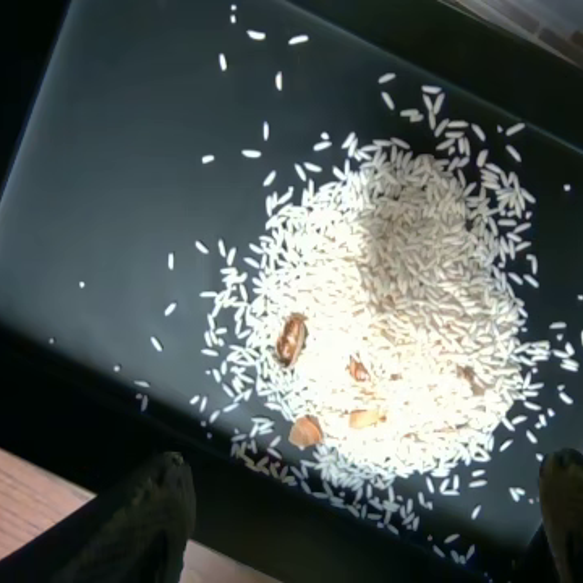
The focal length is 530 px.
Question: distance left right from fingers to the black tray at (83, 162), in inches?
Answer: left: 4.1 in

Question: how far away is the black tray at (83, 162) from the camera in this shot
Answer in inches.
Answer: approx. 7.8 in

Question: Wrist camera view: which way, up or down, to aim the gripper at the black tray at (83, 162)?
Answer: up

